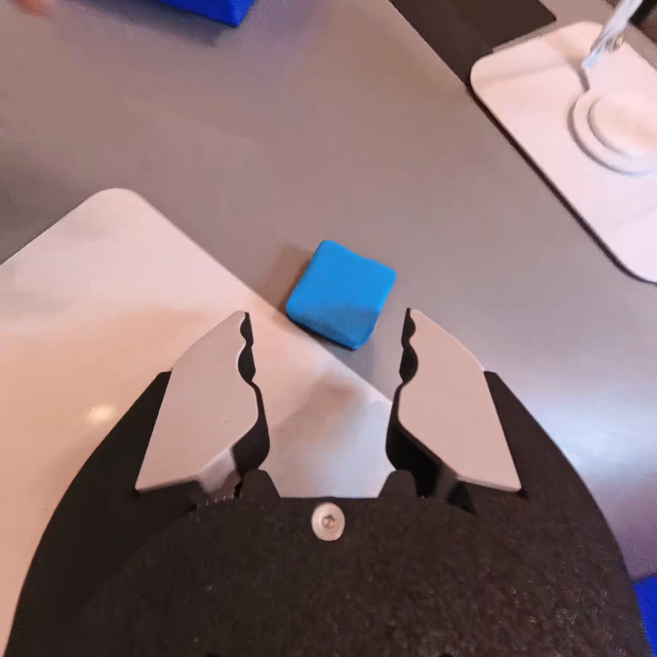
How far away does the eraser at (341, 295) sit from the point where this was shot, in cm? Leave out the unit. 15.2
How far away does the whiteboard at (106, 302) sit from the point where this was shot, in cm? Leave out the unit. 16.2
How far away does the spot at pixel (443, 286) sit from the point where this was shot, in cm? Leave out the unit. 18.1
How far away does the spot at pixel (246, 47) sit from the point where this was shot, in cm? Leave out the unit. 22.2
